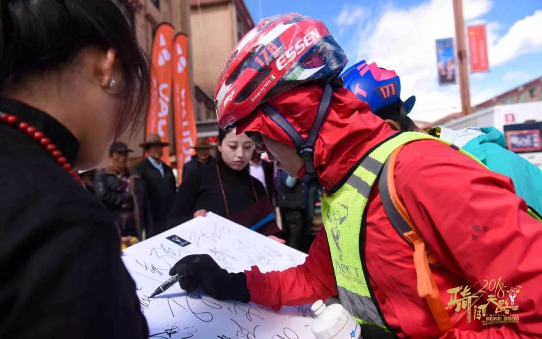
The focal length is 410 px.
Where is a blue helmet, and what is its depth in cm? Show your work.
Position in the image: (375, 86)
Endpoints: (345, 71), (413, 105)
Apparent size = sqrt((413 - 345)**2 + (105 - 71)**2) = 76 px
Real size ~ 27.1 cm
Distance from the camera = focal length * real size / apparent size = 410 * 27.1 / 76 = 146.2 cm
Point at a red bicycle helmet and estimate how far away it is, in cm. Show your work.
Position in the image: (275, 64)
Endpoints: (215, 101), (328, 31)
Apparent size = sqrt((328 - 215)**2 + (101 - 31)**2) = 133 px
Real size ~ 30.4 cm
Distance from the camera = focal length * real size / apparent size = 410 * 30.4 / 133 = 93.7 cm
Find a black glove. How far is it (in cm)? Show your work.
Position in the image: (210, 278)
Endpoints: (173, 265), (249, 293)
Apparent size = sqrt((249 - 173)**2 + (293 - 265)**2) = 81 px
Real size ~ 19.8 cm
Distance from the camera = focal length * real size / apparent size = 410 * 19.8 / 81 = 100.2 cm
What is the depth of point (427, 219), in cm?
71.4
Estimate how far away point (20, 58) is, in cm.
56.9
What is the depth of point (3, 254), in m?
0.494
